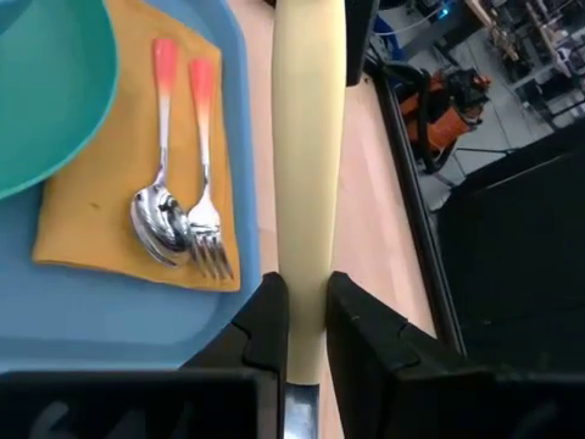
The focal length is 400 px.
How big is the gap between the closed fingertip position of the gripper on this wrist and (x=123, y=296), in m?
0.152

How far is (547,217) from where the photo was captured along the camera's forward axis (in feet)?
6.965

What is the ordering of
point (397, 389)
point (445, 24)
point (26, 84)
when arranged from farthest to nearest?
point (445, 24) > point (26, 84) > point (397, 389)

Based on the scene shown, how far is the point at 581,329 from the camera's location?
170.1 cm

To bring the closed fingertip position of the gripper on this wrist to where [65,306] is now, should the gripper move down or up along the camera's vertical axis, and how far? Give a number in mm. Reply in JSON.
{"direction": "down", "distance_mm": 27}

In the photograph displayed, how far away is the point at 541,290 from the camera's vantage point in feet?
6.256

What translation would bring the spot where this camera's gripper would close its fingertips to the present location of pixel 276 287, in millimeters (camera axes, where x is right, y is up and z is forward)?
(-6, 3, -17)

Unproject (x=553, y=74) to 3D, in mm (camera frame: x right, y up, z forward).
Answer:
(3446, 1910, 5420)

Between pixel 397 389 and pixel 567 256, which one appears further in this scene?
pixel 567 256

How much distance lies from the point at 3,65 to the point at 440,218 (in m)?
2.704

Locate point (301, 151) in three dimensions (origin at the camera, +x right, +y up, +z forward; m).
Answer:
(0.002, 0.017, 0.100)

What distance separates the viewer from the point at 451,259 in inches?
94.32

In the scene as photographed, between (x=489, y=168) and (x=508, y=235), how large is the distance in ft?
2.782

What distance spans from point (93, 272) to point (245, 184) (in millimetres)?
128

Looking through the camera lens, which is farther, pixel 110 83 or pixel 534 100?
pixel 534 100

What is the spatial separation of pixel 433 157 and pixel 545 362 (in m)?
1.568

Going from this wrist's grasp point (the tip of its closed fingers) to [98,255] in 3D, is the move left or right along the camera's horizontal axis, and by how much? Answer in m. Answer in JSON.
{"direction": "left", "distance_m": 0.109}

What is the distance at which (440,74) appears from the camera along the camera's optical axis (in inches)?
103.06

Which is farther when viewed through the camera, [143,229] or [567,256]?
[567,256]

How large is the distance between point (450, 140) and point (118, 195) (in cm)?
277.1

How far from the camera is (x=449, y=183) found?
10.211 feet

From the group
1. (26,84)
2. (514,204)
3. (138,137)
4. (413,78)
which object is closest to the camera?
(26,84)

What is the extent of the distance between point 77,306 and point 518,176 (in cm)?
267.6

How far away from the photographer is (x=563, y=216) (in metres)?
2.064

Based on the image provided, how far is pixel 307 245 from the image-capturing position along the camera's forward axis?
10.2 cm

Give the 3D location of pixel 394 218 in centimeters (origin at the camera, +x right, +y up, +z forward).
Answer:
(12.2, 0.1, 48.7)

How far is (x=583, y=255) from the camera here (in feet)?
6.153
